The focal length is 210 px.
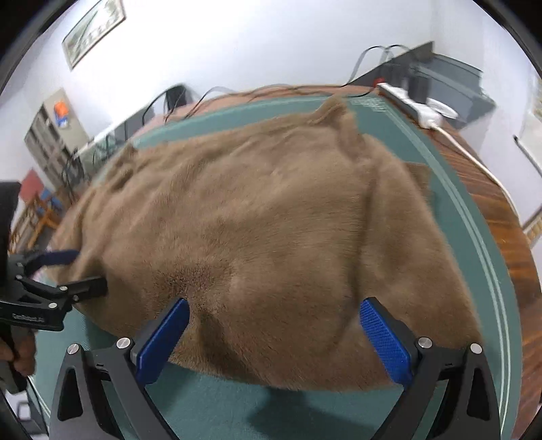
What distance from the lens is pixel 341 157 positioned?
16.7 cm

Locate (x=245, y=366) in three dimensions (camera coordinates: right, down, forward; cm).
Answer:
(-1.7, 7.4, 10.5)

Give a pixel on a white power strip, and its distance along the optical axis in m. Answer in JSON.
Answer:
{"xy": [420, 108], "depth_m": 0.281}

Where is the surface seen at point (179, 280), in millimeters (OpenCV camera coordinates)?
(-64, 28, 129)

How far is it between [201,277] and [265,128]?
0.656 ft

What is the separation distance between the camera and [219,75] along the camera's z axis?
1.47m

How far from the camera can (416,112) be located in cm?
28.5

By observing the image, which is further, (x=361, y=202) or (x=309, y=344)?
(x=361, y=202)

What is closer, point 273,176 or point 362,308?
point 362,308

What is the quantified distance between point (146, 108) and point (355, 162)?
253.4 cm

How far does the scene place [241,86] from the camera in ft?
5.12

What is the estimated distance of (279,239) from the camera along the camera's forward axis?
133 mm

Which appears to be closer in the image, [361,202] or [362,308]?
[362,308]

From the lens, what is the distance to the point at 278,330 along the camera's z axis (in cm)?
10.8

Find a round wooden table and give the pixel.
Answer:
[491, 203]

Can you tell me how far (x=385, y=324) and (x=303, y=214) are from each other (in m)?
0.09

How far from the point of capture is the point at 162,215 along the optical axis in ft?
0.53

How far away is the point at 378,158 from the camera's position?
159 millimetres

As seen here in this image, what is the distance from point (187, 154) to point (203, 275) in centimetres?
17.9
